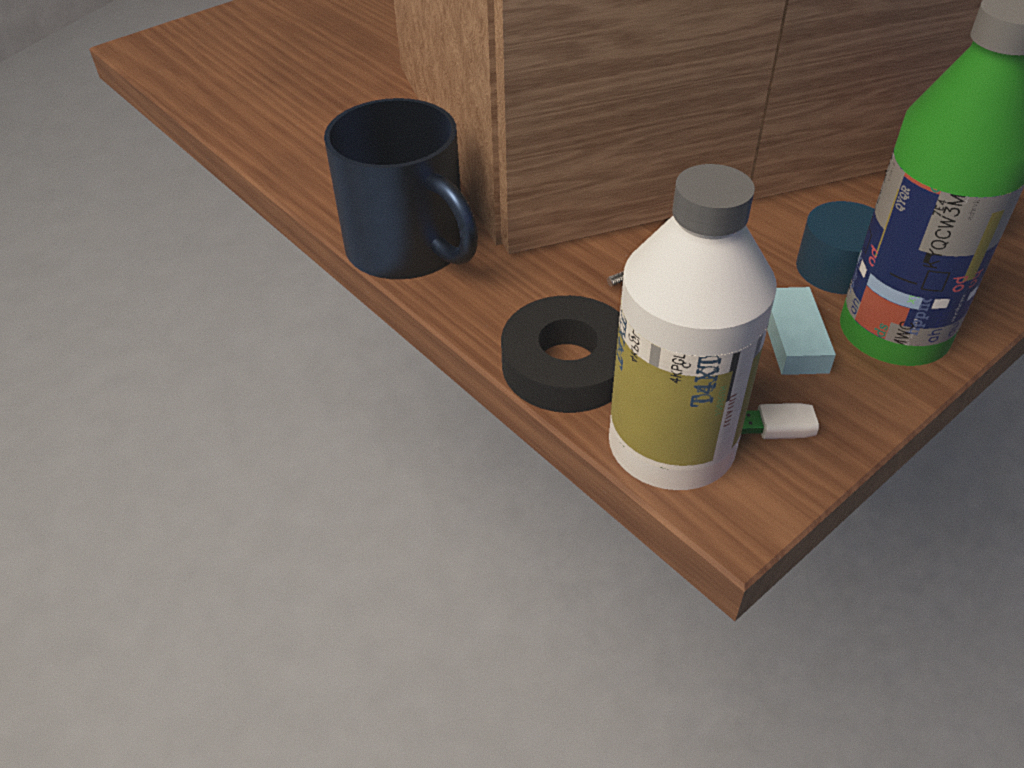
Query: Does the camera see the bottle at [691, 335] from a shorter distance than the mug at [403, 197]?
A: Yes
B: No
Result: A: Yes
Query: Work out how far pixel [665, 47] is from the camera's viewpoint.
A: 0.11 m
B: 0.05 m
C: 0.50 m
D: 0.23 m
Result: C: 0.50 m
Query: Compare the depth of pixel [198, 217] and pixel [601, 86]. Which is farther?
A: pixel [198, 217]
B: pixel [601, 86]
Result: A: pixel [198, 217]
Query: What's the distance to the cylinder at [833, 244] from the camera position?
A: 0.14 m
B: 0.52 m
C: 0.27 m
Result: B: 0.52 m
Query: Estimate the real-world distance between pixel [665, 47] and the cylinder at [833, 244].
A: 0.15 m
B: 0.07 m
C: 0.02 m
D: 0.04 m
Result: A: 0.15 m
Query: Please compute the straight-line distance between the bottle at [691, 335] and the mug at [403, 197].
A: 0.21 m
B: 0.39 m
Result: A: 0.21 m
